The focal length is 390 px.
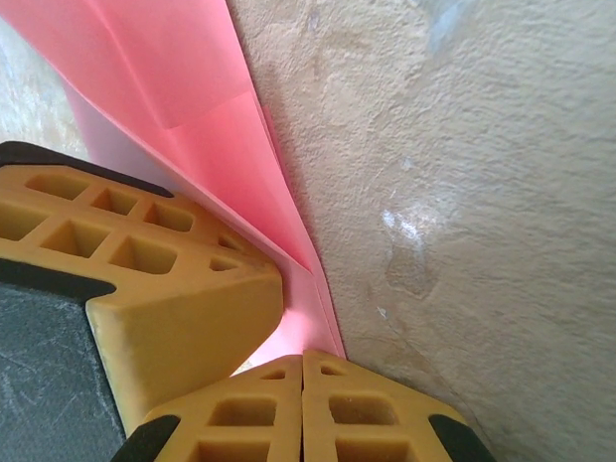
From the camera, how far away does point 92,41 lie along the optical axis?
0.348 ft

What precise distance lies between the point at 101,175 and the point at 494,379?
0.093 meters

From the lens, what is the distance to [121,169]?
0.397ft

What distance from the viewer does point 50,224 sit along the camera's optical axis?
69mm

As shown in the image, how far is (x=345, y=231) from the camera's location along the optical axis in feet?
0.236

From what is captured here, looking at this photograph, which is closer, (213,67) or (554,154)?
(554,154)

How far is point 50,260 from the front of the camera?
0.199 feet

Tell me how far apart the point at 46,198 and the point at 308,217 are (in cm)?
5.2

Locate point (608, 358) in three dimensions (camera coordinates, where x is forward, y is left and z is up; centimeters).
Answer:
(4.9, -3.7, -1.6)

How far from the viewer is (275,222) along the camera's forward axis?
0.084 m

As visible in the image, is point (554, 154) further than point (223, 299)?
No

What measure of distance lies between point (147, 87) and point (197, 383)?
0.073 metres

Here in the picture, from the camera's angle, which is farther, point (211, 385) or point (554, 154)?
point (211, 385)

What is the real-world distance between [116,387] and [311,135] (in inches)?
2.09

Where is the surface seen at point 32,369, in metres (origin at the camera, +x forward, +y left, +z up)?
(0.059, 0.042, -0.021)

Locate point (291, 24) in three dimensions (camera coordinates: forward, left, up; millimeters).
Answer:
(64, 3, 34)

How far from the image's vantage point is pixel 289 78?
2.70 inches

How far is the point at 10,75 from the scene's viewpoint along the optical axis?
190 mm

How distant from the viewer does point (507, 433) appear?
0.063 meters
